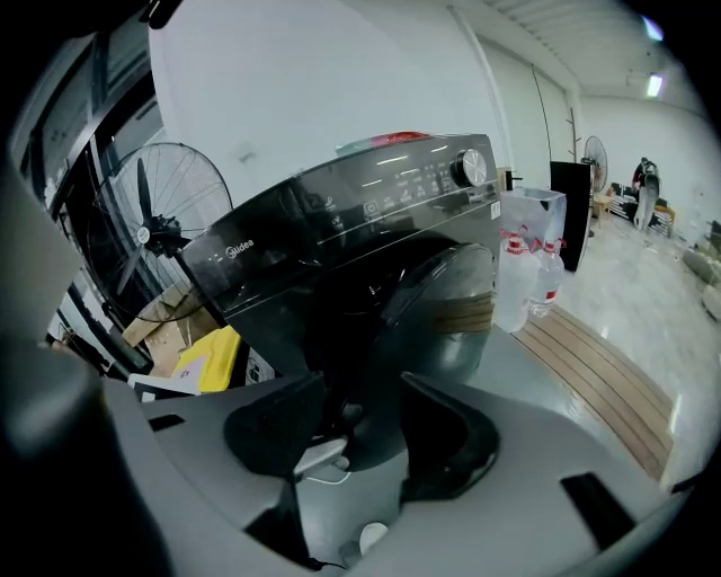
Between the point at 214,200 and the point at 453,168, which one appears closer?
the point at 453,168

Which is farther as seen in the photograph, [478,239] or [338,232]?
[478,239]

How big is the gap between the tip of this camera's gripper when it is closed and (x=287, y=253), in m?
0.176

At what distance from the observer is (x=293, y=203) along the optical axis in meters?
0.187

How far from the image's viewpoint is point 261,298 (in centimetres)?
23.7

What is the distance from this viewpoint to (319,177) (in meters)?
0.180

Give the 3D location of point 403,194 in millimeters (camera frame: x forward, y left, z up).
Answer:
(213, -57, 133)

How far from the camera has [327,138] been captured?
673 mm

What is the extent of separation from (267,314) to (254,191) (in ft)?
2.604

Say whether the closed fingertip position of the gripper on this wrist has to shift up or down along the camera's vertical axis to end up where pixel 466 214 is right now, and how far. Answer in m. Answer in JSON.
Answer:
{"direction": "up", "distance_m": 0.187}

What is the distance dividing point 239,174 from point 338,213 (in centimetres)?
85.8

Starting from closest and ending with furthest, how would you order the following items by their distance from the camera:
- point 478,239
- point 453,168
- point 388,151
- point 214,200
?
1. point 388,151
2. point 453,168
3. point 478,239
4. point 214,200

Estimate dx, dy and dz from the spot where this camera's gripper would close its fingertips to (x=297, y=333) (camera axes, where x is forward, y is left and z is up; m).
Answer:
(0.174, 0.105, -0.021)

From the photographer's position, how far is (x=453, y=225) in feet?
0.852

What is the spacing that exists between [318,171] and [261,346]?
299 millimetres

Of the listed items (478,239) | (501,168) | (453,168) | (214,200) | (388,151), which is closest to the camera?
(388,151)

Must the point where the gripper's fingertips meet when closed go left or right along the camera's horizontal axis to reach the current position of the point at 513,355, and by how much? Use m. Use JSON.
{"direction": "right", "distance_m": 0.739}

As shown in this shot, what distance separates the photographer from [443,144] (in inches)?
7.68

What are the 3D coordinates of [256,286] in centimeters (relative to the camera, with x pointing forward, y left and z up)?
(22.7, 15.7, 0.6)

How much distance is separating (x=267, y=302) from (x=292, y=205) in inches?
5.80

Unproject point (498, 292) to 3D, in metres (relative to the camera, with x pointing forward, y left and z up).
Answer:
(0.712, -0.673, -0.009)

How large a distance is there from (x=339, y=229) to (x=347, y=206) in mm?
31

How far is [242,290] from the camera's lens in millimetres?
225

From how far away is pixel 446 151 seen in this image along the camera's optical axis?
0.657ft

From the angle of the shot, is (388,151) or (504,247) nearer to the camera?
(388,151)

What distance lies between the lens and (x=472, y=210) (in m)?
0.258

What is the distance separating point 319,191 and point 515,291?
916mm
